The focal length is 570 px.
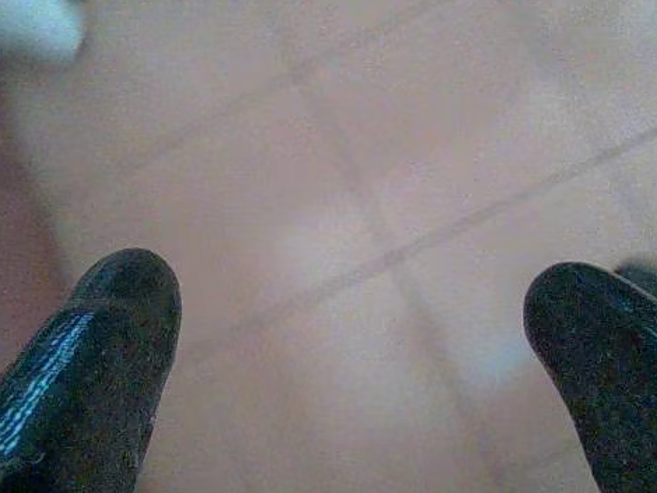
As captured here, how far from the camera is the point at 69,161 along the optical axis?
843mm

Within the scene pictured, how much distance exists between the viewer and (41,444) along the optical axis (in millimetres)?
57

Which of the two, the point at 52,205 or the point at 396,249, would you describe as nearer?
the point at 396,249

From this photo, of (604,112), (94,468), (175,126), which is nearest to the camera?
(94,468)

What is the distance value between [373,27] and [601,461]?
29.37 inches

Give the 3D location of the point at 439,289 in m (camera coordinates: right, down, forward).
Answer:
(0.137, 0.055, 0.706)

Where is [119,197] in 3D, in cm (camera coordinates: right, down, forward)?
(-31.1, -7.2, 82.9)

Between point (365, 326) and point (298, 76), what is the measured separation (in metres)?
0.352

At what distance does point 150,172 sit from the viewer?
0.821 metres

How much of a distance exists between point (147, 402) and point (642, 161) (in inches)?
28.56

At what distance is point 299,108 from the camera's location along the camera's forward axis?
2.521 feet

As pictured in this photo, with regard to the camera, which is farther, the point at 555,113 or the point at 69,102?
the point at 69,102

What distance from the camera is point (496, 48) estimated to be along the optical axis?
71.7cm

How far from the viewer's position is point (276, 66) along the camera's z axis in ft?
2.569

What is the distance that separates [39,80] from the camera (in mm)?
855

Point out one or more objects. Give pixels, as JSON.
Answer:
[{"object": "floor tiles", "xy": [429, 138]}]

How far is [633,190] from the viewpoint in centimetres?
67.5

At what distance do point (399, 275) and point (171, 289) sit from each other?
0.629 m
